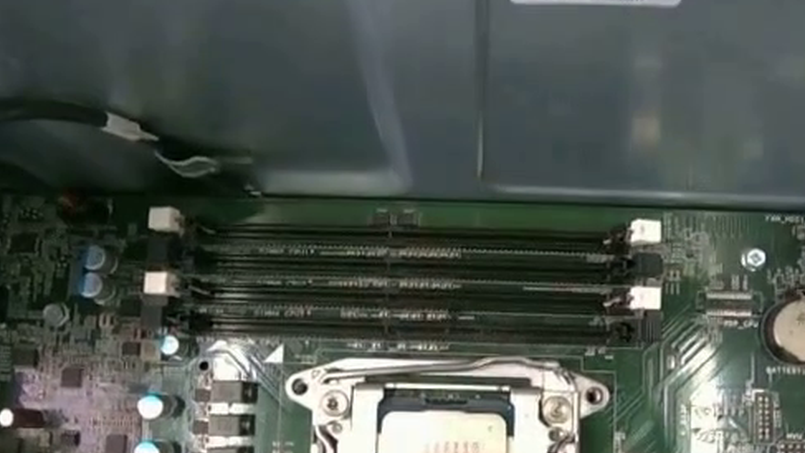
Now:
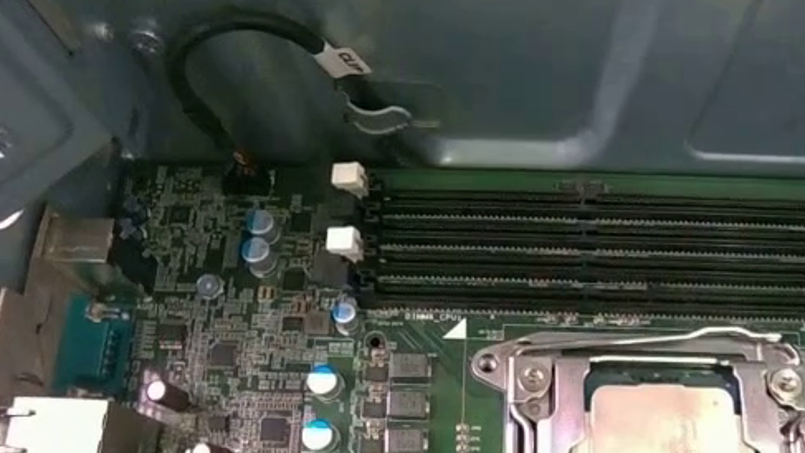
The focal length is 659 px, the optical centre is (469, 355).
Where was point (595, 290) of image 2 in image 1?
[397, 320]
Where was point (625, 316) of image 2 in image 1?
[426, 342]
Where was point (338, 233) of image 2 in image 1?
[153, 278]
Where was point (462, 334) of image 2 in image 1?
[279, 359]
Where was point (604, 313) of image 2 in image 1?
[406, 339]
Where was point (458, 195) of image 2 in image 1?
[276, 228]
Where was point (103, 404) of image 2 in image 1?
out of view
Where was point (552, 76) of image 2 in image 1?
[334, 137]
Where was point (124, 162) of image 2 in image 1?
out of view
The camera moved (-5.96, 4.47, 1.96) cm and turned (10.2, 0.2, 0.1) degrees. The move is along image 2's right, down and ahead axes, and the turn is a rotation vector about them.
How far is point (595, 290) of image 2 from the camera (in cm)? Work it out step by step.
In image 1: (397, 320)
Lens distortion: small
Without the rotation = (397, 320) rotated by (-10.2, -0.2, -0.1) degrees = (394, 438)
Parallax in x = 394 − 595 = -201 px
Pixels from centre = 394 − 469 = -75 px
Depth = (focal length × move right − pixels from centre × move ahead) / parallax = (659 × (-5.96) − (-75) × 1.96) / (-201) = (-3927.64 − (-147)) / (-201) = -3780.64 / (-201) = 18.8 cm
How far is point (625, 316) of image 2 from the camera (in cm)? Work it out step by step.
In image 1: (426, 342)
Lens distortion: small
Without the rotation = (426, 342) rotated by (-10.2, -0.2, -0.1) degrees = (423, 460)
Parallax in x = 423 − 625 = -202 px
Pixels from centre = 423 − 469 = -46 px
Depth = (focal length × move right − pixels from centre × move ahead) / parallax = (659 × (-5.96) − (-46) × 1.96) / (-202) = (-3927.64 − (-90.16)) / (-202) = -3837.48 / (-202) = 19.0 cm
